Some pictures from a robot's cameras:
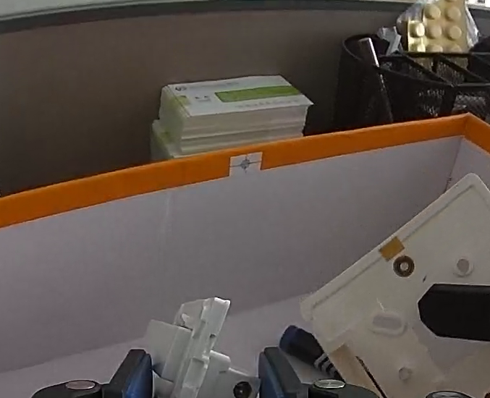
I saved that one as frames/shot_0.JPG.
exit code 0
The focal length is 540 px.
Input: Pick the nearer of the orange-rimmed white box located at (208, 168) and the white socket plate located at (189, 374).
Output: the white socket plate
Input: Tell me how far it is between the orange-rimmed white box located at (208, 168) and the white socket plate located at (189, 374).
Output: 4.4 inches
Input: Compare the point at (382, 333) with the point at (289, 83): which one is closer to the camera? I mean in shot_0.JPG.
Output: the point at (382, 333)
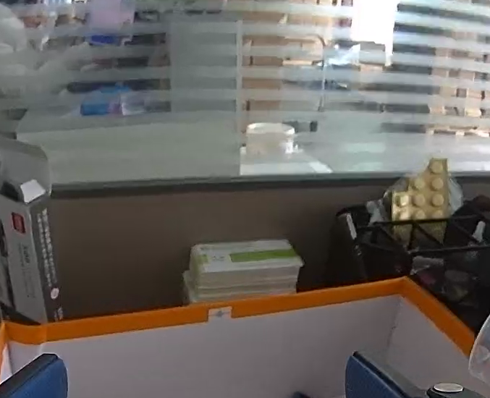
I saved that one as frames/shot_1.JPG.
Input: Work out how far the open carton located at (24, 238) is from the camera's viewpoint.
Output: 15.6 inches
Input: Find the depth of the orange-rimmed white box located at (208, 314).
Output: 13.5 inches
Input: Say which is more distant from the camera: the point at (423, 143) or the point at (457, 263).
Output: the point at (423, 143)
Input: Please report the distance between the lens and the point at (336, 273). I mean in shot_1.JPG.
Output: 19.5 inches
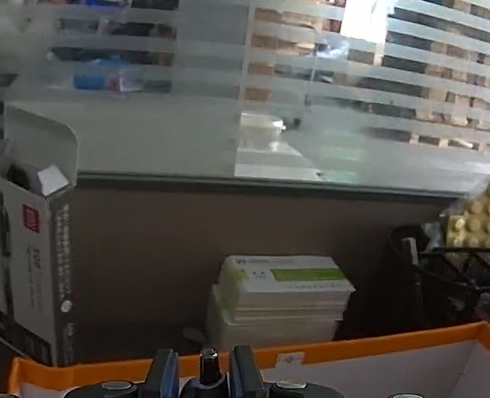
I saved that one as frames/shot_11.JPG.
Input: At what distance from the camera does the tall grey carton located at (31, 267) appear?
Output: 13.0 inches
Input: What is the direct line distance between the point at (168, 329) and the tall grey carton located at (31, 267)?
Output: 5.8 inches
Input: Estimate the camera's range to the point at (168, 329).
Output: 17.2 inches
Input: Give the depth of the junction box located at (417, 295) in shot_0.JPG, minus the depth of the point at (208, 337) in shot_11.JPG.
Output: -9.8 inches
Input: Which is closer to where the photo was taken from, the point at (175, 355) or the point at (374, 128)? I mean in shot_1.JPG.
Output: the point at (175, 355)
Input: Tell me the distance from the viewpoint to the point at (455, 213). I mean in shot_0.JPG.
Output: 7.2 inches
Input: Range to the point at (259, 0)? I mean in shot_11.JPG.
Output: 14.5 inches
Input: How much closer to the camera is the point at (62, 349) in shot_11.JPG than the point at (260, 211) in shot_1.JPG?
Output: 6.1 inches
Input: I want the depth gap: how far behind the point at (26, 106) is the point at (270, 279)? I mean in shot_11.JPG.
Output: 2.2 inches
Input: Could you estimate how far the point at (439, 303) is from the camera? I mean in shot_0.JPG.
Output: 6.7 inches
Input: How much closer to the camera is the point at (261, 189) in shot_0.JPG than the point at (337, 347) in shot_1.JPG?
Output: 5.5 inches
